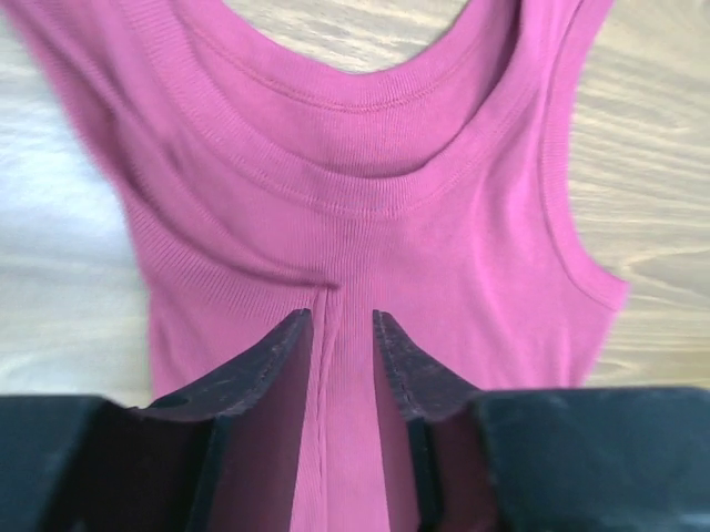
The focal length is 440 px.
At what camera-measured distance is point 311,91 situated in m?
0.199

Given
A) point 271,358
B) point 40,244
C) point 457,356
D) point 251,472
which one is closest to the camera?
point 251,472

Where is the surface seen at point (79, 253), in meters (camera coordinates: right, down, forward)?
(-0.117, -0.008, 0.180)

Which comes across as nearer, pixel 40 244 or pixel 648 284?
pixel 40 244

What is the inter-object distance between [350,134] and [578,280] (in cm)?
17.4

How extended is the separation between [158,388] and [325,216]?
11.3 centimetres

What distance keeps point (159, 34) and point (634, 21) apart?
0.261 meters

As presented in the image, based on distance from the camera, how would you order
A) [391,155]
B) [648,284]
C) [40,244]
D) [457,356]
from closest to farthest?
[40,244] < [391,155] < [457,356] < [648,284]

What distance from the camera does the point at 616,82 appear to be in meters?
0.258

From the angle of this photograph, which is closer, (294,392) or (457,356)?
(294,392)

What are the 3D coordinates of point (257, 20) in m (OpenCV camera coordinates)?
(-0.044, -0.109, 0.187)

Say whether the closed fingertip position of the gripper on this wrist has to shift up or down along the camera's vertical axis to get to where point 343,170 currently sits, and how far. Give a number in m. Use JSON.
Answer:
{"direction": "up", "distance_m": 0.066}

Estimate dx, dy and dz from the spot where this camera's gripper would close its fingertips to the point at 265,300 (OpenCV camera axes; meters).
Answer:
(-0.039, -0.002, 0.061)

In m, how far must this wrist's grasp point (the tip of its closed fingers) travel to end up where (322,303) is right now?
0.071

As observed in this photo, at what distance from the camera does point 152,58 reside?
176mm

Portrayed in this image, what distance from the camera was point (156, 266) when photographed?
7.53 inches

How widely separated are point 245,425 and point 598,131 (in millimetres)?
277

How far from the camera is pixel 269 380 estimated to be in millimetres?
85

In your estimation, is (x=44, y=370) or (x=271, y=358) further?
(x=44, y=370)

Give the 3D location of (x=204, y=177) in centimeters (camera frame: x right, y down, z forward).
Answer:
(-6.8, -4.2, 19.1)

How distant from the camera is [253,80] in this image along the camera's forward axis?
19.0cm

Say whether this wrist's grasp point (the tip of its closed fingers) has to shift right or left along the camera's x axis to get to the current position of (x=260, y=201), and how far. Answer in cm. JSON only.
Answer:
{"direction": "left", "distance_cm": 3.9}

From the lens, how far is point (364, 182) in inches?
8.47

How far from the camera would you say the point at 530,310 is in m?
0.267

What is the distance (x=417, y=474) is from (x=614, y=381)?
1.011 feet

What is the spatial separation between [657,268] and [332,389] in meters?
0.241

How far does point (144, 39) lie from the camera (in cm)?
17.4
